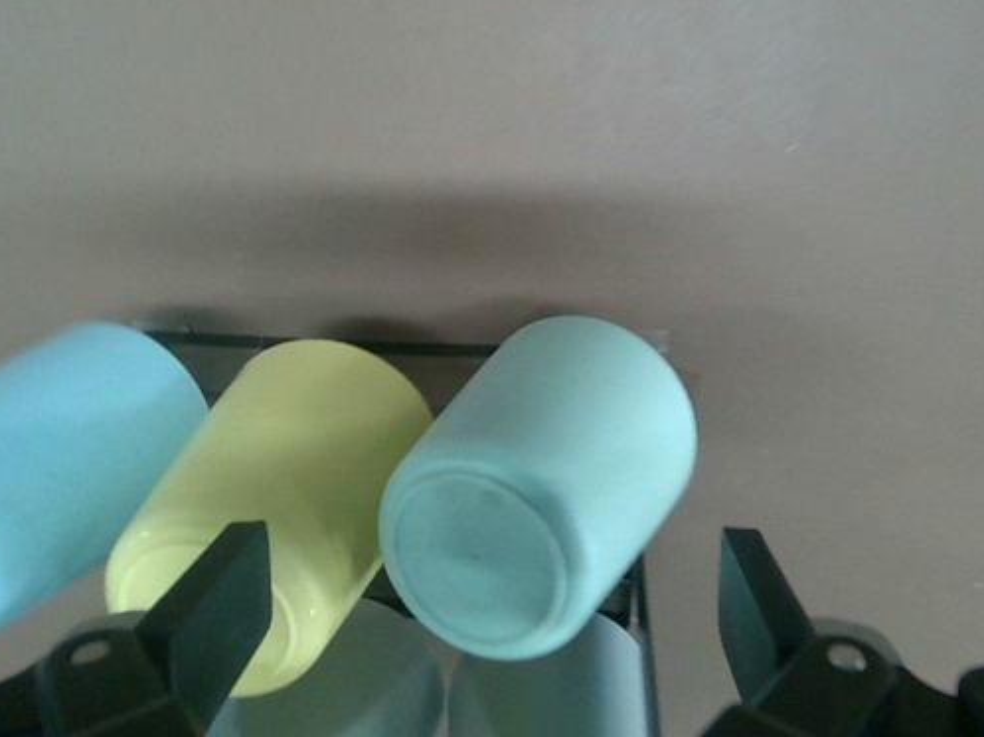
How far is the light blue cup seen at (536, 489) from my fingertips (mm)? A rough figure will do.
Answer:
18 millimeters
